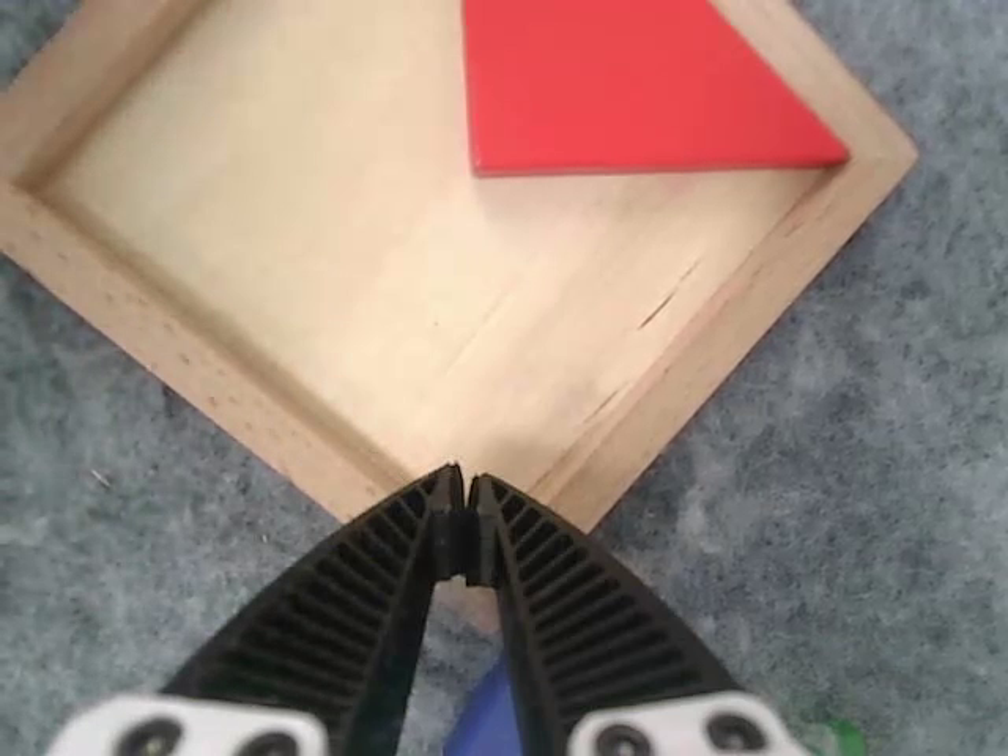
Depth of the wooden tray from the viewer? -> ~0.127 m
